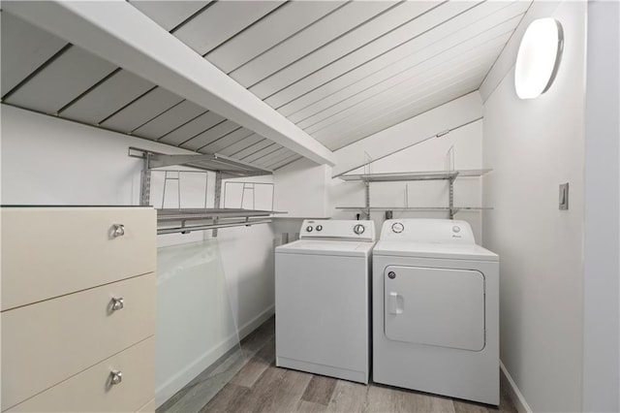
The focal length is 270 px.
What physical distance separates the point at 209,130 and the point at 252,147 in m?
0.49

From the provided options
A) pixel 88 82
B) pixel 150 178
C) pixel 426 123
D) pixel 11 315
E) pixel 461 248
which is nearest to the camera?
pixel 11 315

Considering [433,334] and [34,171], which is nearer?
[34,171]

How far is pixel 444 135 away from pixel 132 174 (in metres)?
2.55

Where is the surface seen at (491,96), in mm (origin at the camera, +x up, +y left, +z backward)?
(889, -1468, -2158)

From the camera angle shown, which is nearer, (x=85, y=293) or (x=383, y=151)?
(x=85, y=293)

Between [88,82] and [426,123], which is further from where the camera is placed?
[426,123]

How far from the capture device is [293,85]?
1.44 meters

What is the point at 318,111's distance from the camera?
1.82 metres

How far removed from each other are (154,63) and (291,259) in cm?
143

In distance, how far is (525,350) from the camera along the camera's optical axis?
59.2 inches

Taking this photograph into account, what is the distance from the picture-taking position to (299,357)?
192cm

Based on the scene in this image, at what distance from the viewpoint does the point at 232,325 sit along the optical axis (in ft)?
7.00

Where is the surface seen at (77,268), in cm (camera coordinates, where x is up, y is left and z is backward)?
(-19, 71, -82)

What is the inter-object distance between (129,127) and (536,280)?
225 cm

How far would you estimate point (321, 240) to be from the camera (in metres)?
2.31

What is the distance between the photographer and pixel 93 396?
86cm

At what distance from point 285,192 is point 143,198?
154 cm

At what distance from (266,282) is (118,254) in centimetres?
200

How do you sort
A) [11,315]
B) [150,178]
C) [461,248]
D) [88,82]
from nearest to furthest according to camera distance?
[11,315], [88,82], [150,178], [461,248]

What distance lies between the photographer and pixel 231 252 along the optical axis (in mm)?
2244

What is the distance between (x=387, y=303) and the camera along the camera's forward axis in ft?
5.75

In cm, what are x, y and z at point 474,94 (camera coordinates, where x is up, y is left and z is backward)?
(104, -152, -247)
